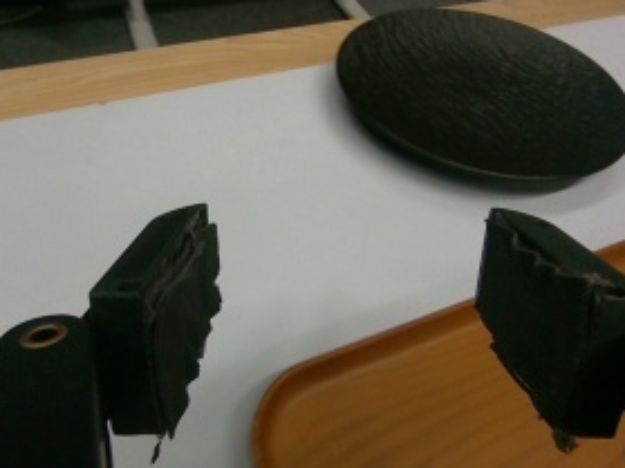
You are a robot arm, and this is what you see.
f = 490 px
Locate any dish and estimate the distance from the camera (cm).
(x=487, y=90), 36.1cm
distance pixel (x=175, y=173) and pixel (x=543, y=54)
30.3cm or so.
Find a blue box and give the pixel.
This photo doesn't show any blue box.
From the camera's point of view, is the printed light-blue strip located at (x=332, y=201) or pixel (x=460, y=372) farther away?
I don't see a printed light-blue strip.
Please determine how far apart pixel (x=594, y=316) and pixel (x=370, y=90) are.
Straight line: 28.6cm.
